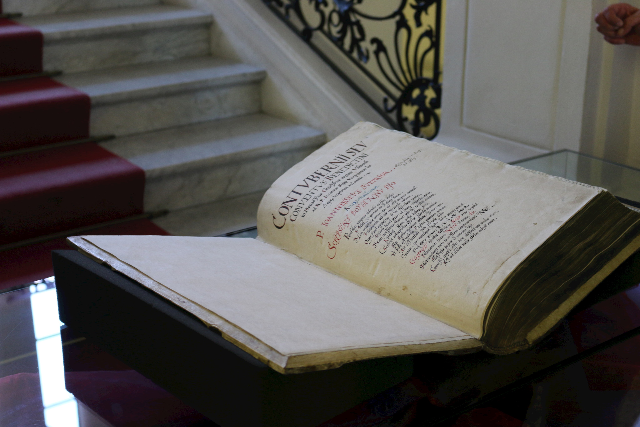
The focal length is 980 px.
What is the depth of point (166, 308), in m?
1.018
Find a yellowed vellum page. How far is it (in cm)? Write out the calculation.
Pixel: (274, 293)
Edges: (86, 239), (470, 344)
Apparent size = √((470 − 86)² + (344 − 239)²) = 398 px
True size ≈ 43.0 cm
Depth = focal length × true size ÷ apparent size = 980 × 43.0 ÷ 398 = 105.9 cm
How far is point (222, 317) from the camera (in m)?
0.993
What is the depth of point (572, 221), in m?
1.069
